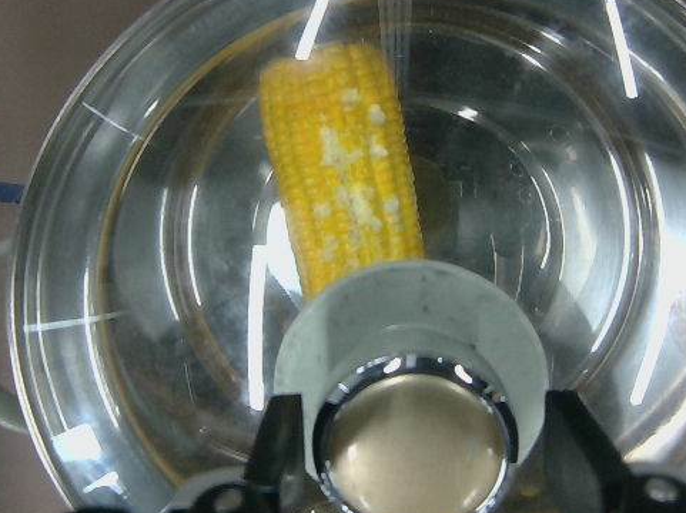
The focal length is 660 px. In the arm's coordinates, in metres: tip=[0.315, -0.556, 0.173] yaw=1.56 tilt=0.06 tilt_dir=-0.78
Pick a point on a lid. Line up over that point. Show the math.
Lid: at (606, 168)
Going straight down, the gripper lands at: (423, 429)
Error right in the image ≈ 0.074 m
Error up in the image ≈ 0.051 m
Image right, in the arm's axes = (cos(yaw), sin(yaw)) = (cos(1.56), sin(1.56)) = (0.011, 1.000)
Image up, in the arm's axes = (-sin(yaw), cos(yaw)) = (-1.000, 0.011)
Move = error right × image right + error up × image up = 0.074 × (0.011, 1.000) + 0.051 × (-1.000, 0.011) = (-0.050, 0.075) m
Target = tip + move = (0.315, -0.556) + (-0.050, 0.075) = (0.265, -0.481) m
Length of the move = √((-0.050)² + 0.075²) = 0.090 m
Already lined up (within 0.02 m)? 0.090 ≥ 0.02, so no
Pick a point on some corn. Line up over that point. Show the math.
Corn: at (334, 133)
Going straight down, the gripper lands at: (423, 429)
Error right in the image ≈ -0.029 m
Error up in the image ≈ 0.068 m
Image right, in the arm's axes = (cos(yaw), sin(yaw)) = (cos(1.56), sin(1.56)) = (0.011, 1.000)
Image up, in the arm's axes = (-sin(yaw), cos(yaw)) = (-1.000, 0.011)
Move = error right × image right + error up × image up = -0.029 × (0.011, 1.000) + 0.068 × (-1.000, 0.011) = (-0.068, -0.028) m
Target = tip + move = (0.315, -0.556) + (-0.068, -0.028) = (0.247, -0.584) m
Length of the move = √((-0.068)² + (-0.028)²) = 0.074 m
Already lined up (within 0.02 m)? 0.074 ≥ 0.02, so no
